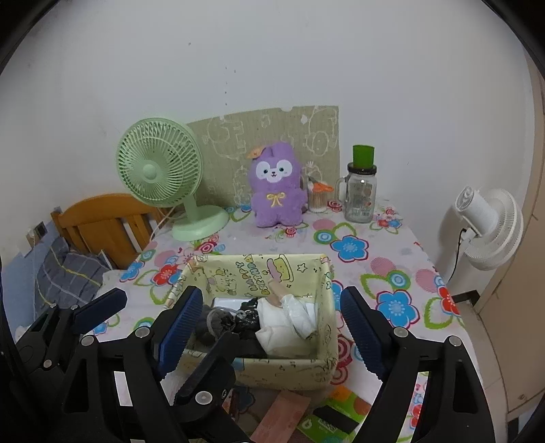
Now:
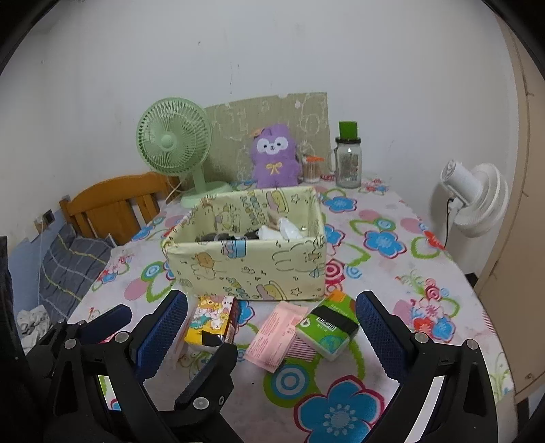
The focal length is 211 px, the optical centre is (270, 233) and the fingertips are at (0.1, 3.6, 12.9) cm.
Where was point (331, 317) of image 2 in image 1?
[333, 418]
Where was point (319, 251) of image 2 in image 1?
[329, 371]
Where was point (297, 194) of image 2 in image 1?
[304, 262]
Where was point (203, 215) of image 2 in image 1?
[193, 280]
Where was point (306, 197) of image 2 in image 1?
[315, 266]
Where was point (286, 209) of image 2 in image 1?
[291, 278]
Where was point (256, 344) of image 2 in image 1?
[257, 436]
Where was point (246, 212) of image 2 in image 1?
[243, 278]
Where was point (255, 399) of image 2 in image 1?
out of view
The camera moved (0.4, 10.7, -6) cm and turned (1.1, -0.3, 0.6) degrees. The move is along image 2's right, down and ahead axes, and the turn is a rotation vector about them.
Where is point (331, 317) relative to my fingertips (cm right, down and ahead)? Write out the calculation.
Same point in image 1: (333, 418)
Lens distortion: too large to triangulate
Estimated depth ≈ 20.4 cm
Right of the camera ≈ 6.5 cm
Down from the camera ≈ 8.9 cm
Offset = (right, down, depth) − fingertips = (6.5, 8.9, 20.4) − (0.1, 3.6, 12.9) = (6.4, 5.3, 7.5) cm
Is that point where the fingertips would close? no
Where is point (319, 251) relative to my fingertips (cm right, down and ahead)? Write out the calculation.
Same point in image 1: (329, 371)
Lens distortion: too large to triangulate
Estimated depth ≈ 21.1 cm
Right of the camera = (x − centre x) × depth / focal length = (319 − 270) × 21.1 / 211 = 4.9 cm
Down from the camera = (y − centre y) × depth / focal length = (251 − 233) × 21.1 / 211 = 1.8 cm
Offset = (right, down, depth) − fingertips = (4.9, 1.8, 21.1) − (0.1, 3.6, 12.9) = (4.8, -1.8, 8.2) cm
Is that point where the fingertips would close? no
